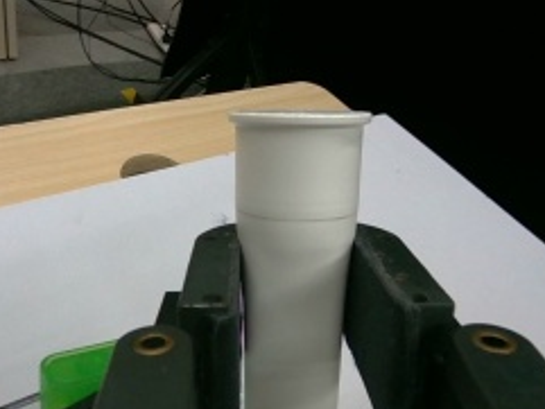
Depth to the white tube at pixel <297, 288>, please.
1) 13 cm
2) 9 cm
2
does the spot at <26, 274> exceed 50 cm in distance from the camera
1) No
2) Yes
1
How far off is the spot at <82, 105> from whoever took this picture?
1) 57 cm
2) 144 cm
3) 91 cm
2
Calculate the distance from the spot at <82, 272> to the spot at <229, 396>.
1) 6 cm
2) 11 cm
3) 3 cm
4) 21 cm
4
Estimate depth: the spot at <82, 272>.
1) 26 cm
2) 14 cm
1
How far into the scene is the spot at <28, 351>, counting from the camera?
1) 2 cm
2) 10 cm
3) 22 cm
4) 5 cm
3
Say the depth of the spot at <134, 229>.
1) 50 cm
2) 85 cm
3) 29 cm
3
